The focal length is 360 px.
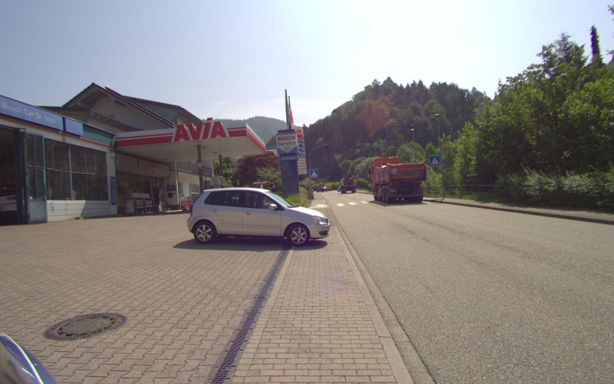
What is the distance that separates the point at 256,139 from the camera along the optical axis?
24.7 meters

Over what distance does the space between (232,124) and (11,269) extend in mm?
15775

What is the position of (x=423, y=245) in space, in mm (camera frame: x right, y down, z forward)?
(2724, 1216, 8299)

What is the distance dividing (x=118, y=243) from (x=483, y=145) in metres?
19.4

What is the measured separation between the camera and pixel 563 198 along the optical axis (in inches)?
537

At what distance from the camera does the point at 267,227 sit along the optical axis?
9.25 m

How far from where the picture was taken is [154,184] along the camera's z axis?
2943 cm

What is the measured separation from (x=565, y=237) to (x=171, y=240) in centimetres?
963

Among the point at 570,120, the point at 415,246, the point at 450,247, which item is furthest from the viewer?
the point at 570,120

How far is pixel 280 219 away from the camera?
30.1ft

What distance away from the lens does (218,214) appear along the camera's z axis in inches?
368

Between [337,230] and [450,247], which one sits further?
[337,230]

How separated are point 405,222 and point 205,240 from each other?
750cm

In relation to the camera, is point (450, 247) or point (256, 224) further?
point (256, 224)

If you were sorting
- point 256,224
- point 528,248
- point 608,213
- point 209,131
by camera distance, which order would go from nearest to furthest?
point 528,248 < point 256,224 < point 608,213 < point 209,131

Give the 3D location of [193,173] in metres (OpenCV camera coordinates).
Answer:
(-11.65, -1.82, 36.89)

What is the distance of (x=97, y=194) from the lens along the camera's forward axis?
21.2 m

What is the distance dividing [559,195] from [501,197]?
199 inches

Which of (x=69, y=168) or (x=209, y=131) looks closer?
(x=69, y=168)

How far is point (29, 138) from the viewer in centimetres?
1783

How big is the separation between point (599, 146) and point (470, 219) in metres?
6.39

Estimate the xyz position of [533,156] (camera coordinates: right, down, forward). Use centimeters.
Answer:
(1142, -172, 1783)

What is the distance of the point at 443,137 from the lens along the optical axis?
101 feet
